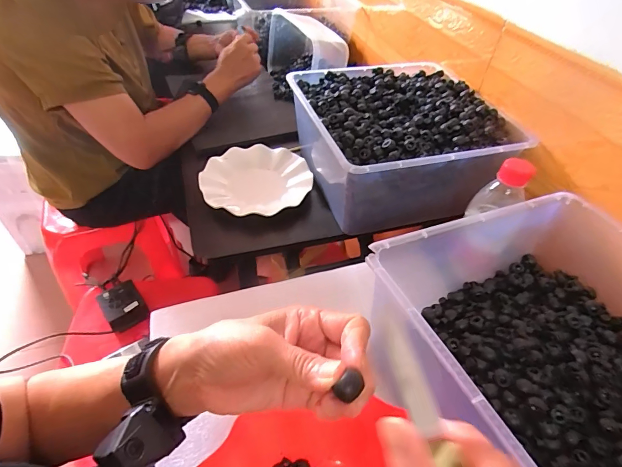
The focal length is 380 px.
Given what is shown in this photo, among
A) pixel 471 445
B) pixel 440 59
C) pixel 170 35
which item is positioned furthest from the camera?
pixel 170 35

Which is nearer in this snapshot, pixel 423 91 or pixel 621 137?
pixel 621 137

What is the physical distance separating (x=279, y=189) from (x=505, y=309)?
0.390 meters

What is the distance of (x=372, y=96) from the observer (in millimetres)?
627

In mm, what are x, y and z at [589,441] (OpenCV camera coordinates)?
(247, 184, 333)

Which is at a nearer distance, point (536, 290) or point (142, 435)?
point (142, 435)

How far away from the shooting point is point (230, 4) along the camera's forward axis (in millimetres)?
1209

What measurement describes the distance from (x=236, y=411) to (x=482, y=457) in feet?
0.502

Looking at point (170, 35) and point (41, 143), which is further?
point (170, 35)

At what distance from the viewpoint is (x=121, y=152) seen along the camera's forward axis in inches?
27.09

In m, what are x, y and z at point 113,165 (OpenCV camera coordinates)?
(-0.422, -0.146, 0.803)

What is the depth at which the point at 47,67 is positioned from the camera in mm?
594

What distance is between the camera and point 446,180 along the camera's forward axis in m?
0.548

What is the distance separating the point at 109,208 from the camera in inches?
33.78

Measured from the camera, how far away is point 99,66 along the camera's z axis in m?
0.626

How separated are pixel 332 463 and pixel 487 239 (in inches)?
11.85

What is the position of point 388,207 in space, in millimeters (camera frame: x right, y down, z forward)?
(115, -38, 551)

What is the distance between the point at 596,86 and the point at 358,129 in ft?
0.937

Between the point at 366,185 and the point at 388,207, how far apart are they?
74 millimetres

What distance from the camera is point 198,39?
0.886m

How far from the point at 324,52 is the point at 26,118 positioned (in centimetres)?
59.3

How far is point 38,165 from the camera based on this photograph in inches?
30.59

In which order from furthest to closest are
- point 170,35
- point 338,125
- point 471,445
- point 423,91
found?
point 170,35
point 423,91
point 338,125
point 471,445
